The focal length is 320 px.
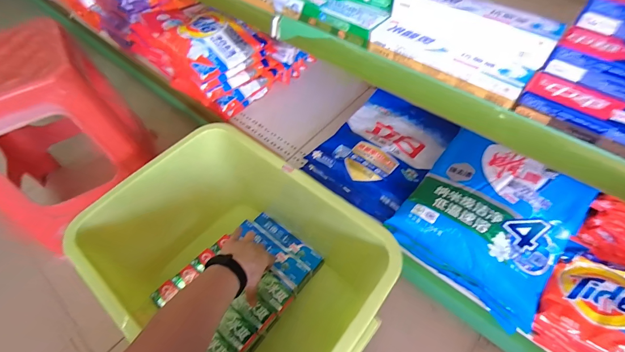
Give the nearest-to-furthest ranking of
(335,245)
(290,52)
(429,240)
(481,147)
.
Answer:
1. (429,240)
2. (481,147)
3. (335,245)
4. (290,52)

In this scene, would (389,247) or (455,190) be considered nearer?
(389,247)

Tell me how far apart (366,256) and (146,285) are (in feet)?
1.769

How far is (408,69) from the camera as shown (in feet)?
1.468

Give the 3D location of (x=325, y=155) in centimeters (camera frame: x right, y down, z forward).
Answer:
(2.9, -4.7, 72.3)

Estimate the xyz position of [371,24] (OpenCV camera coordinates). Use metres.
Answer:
(0.083, -0.212, 0.449)

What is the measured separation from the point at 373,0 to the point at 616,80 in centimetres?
30.7

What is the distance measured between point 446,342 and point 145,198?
0.682 meters

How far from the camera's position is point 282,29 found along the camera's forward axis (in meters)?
0.549

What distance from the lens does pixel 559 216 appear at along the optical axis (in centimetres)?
55.5

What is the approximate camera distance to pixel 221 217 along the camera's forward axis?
33.30 inches

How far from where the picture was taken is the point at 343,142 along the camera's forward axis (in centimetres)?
73.6

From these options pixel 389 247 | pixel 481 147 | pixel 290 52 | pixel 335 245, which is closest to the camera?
pixel 389 247

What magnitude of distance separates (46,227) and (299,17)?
39.08 inches

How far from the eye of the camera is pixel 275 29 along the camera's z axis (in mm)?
548

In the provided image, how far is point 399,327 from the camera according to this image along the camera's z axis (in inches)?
26.04

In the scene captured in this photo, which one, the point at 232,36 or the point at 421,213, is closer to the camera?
the point at 421,213

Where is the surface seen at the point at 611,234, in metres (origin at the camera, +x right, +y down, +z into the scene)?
(0.521, 0.101, 0.561)

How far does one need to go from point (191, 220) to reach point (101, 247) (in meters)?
0.192

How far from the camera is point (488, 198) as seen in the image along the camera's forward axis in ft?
1.884

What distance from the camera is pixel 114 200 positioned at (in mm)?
611

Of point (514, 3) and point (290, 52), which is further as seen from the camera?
point (290, 52)

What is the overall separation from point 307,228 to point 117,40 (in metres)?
0.997
